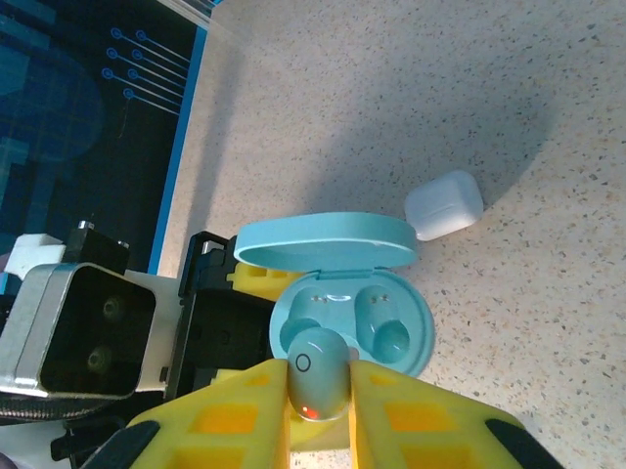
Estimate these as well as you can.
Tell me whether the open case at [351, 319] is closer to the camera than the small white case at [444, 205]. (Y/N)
Y.
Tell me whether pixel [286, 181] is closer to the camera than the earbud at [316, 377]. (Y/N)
N.
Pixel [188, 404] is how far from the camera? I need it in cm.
Roughly 6.9 centimetres.
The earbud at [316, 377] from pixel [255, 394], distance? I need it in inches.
Roughly 0.7 inches.
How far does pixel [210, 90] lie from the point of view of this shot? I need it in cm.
Roughly 64.5 centimetres.
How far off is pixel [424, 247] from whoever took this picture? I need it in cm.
Roughly 31.4 centimetres.
